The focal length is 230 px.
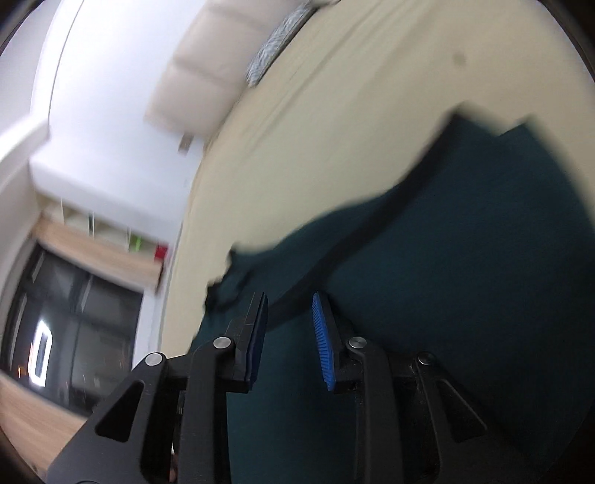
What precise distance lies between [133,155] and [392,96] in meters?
2.237

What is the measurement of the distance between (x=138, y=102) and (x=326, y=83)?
190.0 cm

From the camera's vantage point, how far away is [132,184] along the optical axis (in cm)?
172.6

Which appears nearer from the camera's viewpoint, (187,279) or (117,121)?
(187,279)

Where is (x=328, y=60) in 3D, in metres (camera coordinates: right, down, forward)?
(0.050, -0.251, 0.245)

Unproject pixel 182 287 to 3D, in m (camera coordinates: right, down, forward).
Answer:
(-0.253, 0.105, 0.479)

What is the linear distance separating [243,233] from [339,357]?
0.658ft

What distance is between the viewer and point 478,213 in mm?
66

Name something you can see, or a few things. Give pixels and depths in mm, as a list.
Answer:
- sweater (465, 261): 68 mm

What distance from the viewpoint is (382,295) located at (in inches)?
3.69

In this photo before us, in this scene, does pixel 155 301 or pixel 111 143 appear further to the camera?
pixel 155 301

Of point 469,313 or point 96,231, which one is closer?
point 469,313

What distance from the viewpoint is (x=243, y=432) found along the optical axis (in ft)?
0.419

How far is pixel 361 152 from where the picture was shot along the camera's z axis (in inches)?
5.15

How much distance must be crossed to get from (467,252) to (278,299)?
0.384 feet

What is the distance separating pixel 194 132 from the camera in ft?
4.754

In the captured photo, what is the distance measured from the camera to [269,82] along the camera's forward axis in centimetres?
61.5

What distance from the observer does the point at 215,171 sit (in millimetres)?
664
